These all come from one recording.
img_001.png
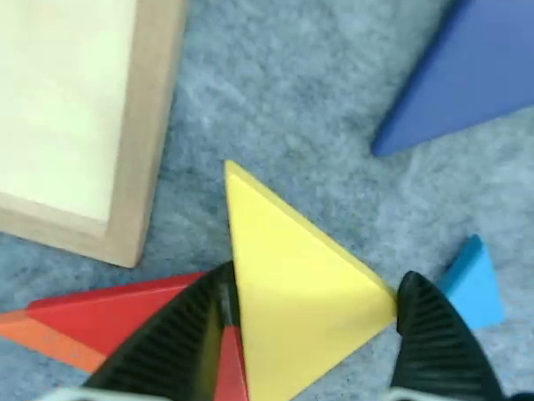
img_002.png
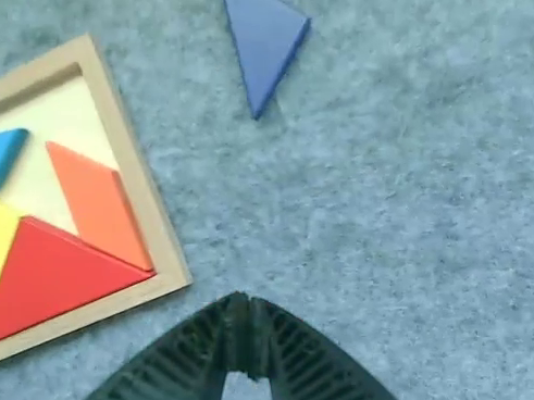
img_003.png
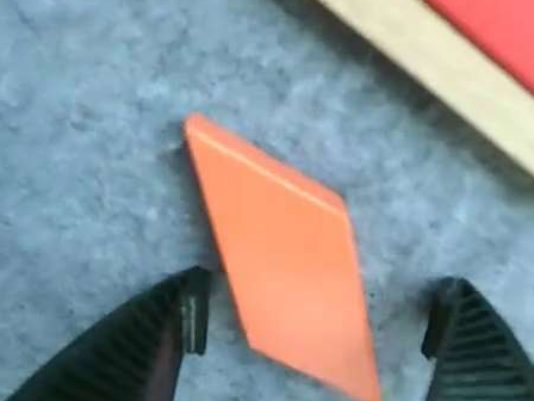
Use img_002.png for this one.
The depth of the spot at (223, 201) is 23 cm.
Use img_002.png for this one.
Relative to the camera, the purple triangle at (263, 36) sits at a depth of 21 cm.
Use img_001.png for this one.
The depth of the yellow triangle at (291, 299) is 11 cm.
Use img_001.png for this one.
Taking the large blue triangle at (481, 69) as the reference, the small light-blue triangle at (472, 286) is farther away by 3 cm.
